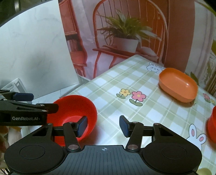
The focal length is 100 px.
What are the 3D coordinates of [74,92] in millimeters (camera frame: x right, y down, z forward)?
(-90, -3, 316)

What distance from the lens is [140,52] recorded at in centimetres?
48.3

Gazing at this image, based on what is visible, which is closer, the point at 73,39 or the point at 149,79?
the point at 149,79

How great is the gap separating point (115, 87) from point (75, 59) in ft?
2.161

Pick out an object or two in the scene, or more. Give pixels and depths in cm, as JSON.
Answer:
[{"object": "red bowl", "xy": [79, 108], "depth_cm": 24.6}, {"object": "tabletop", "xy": [151, 111], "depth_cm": 23.7}]

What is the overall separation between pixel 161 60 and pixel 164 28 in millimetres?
167

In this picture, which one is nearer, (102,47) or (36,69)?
(102,47)

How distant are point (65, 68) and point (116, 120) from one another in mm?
904

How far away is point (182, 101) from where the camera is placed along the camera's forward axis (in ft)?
0.740

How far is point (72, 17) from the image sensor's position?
0.534 meters

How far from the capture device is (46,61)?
0.845 meters

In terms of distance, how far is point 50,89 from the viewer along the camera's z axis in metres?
1.042

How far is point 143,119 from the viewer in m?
0.226

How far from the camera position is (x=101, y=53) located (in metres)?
0.662

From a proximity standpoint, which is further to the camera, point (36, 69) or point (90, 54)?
point (36, 69)

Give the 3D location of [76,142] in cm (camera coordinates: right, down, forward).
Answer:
(-1.8, 3.3, 6.1)

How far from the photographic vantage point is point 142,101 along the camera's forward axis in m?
0.264

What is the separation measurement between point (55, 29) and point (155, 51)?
833mm
